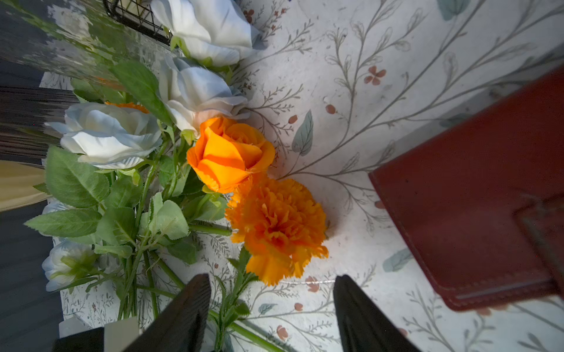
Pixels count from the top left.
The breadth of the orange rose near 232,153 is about 5.8 cm.
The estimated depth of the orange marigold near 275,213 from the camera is 13.2 cm.
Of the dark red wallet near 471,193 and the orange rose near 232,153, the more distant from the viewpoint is the orange rose.
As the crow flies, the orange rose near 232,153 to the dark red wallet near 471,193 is 13.0 cm.
